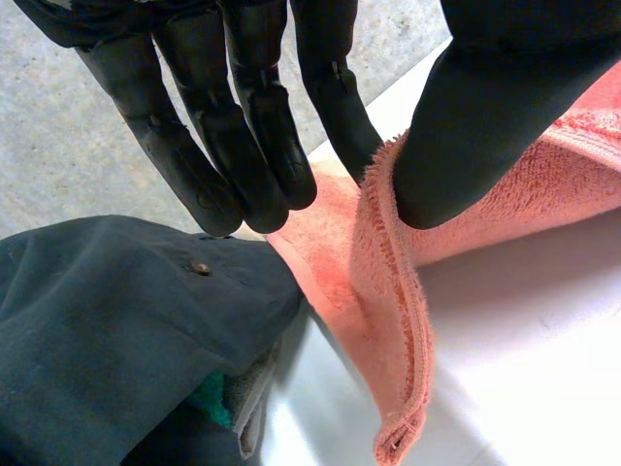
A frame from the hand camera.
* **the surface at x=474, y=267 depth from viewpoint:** 26.0 centimetres.
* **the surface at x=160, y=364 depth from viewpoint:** 19.1 centimetres.
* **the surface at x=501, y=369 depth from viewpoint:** 21.2 centimetres.
